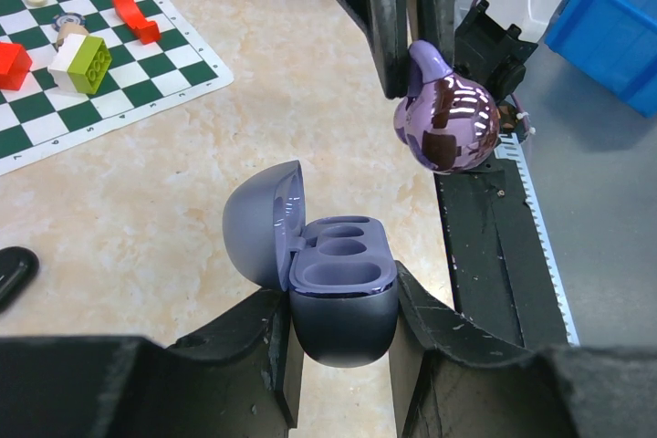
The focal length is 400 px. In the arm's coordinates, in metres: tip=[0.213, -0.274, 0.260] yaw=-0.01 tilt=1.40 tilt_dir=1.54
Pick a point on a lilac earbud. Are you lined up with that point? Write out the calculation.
Lilac earbud: at (447, 116)
Going straight down, the gripper lands at: (344, 270)
Error right in the picture ≈ 0.008 m
Error up in the picture ≈ -0.006 m (measured parallel to the ground, though from here the point appears above the landing spot)
Picture right, in the arm's axes = (cos(yaw), sin(yaw)) = (cos(-0.01), sin(-0.01)) = (1.000, -0.010)
Picture up, in the arm's axes = (-sin(yaw), cos(yaw)) = (0.010, 1.000)
Move = error right × picture right + error up × picture up = 0.008 × (1.000, -0.010) + (-0.006) × (0.010, 1.000) = (0.008, -0.006) m
New position = tip + move = (0.213, -0.274) + (0.008, -0.006) = (0.221, -0.280) m
Length of the move = √(0.008² + (-0.006)²) = 0.010 m
Lined up (within 0.02 m)? 0.010 < 0.02, so yes
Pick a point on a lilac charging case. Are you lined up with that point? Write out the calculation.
Lilac charging case: at (323, 260)
Going straight down, the gripper lands at: (344, 270)
Error right in the picture ≈ -0.012 m
Error up in the picture ≈ -0.018 m (measured parallel to the ground, though from here the point appears above the landing spot)
Picture right, in the arm's axes = (cos(yaw), sin(yaw)) = (cos(-0.01), sin(-0.01)) = (1.000, -0.010)
Picture up, in the arm's axes = (-sin(yaw), cos(yaw)) = (0.010, 1.000)
Move = error right × picture right + error up × picture up = -0.012 × (1.000, -0.010) + (-0.018) × (0.010, 1.000) = (-0.012, -0.018) m
New position = tip + move = (0.213, -0.274) + (-0.012, -0.018) = (0.201, -0.292) m
Length of the move = √((-0.012)² + (-0.018)²) = 0.022 m
Lined up (within 0.02 m)? 0.022 ≥ 0.02, so no
